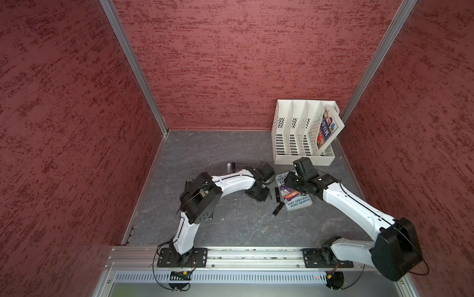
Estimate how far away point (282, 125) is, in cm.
117.0
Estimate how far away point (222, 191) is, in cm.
52.2
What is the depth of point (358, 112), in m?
1.05
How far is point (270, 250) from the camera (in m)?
0.79
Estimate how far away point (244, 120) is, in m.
1.21
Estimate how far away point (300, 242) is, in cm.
80.3
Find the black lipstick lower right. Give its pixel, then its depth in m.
(275, 212), 0.872 m
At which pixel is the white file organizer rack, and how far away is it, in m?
(294, 129), 1.190 m
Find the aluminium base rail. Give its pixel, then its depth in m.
(257, 259), 0.758 m
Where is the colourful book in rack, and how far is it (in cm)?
(329, 125), 97.0 cm
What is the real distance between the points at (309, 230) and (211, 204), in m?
0.57
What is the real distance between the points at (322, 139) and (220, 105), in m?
0.64
